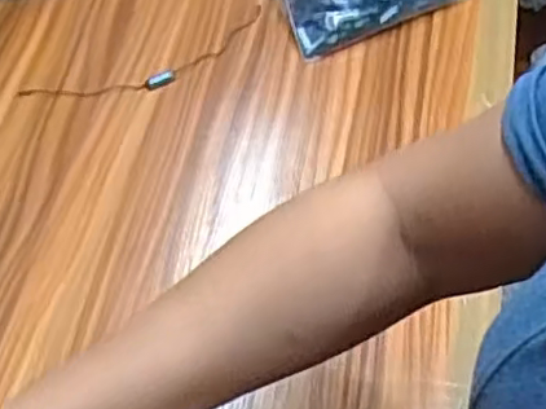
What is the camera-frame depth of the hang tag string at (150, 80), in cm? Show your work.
Opposite edges: (16, 98), (262, 11)
Real span across the line of sight ~ 22.5 cm
Apparent span = sqrt((262 - 16)**2 + (98 - 11)**2) = 261 px
Focal length ~ 780 px
Distance = focal length * real span / apparent span = 780 * 22.5 / 261 = 67.2 cm
